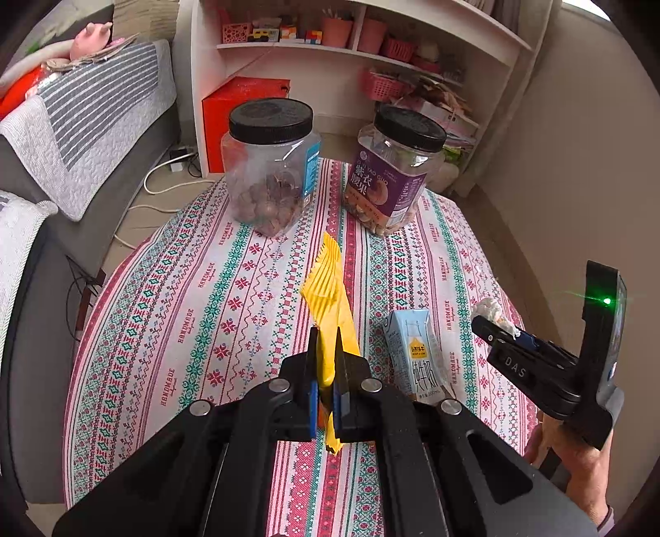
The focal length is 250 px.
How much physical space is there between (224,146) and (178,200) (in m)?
0.596

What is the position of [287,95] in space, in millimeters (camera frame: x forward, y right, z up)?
(699, -127, 601)

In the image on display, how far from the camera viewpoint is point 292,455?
7.42 inches

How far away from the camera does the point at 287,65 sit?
0.764 meters

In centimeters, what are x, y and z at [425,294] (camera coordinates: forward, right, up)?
(31.3, 13.2, -2.8)

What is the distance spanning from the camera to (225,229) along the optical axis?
330mm

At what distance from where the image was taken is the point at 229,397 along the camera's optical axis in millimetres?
209

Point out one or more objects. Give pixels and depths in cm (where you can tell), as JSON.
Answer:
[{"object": "yellow snack wrapper", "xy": [330, 297]}, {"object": "tablecloth", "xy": [198, 314], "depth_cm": 25.1}]

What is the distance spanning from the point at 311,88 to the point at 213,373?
1108 millimetres

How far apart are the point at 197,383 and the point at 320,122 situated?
1.151m

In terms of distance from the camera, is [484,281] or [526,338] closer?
[526,338]

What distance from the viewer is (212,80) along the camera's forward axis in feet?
1.945

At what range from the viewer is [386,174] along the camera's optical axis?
28.1cm

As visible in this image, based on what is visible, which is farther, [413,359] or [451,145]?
[451,145]

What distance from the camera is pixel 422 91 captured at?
2.140 feet

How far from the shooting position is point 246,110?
0.728ft

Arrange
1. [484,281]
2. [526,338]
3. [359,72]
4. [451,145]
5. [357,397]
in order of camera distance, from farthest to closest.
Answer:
[359,72]
[451,145]
[484,281]
[526,338]
[357,397]

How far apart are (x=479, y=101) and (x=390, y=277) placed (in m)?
0.881
